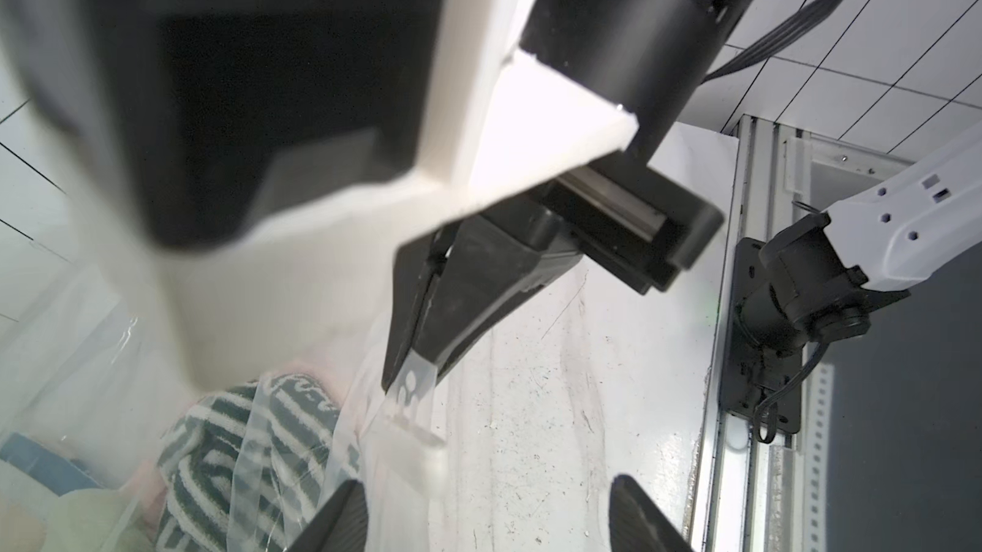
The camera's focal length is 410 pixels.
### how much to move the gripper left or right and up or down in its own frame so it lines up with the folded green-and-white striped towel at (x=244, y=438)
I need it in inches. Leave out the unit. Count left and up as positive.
[8, -9]

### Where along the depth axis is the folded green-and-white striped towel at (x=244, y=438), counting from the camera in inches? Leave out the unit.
15

